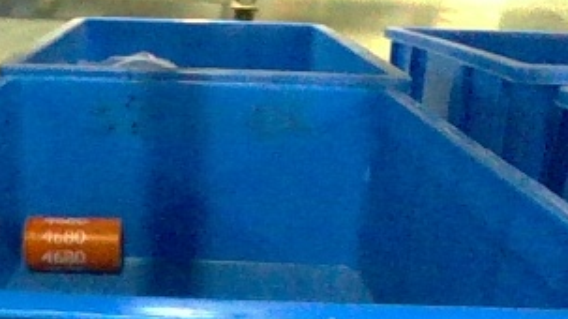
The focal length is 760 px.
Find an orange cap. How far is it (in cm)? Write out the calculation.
Pixel: (59, 244)
Endpoints: (23, 243), (122, 246)
Size in pixels = √((122 - 23)² + (246 - 243)²) = 99 px
True size ≈ 8.0 cm
Depth = focal length × true size / size in pixels = 760 × 8.0 / 99 = 61.4 cm
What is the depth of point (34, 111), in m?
0.607
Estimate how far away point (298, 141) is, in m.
0.614
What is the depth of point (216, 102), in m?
0.607
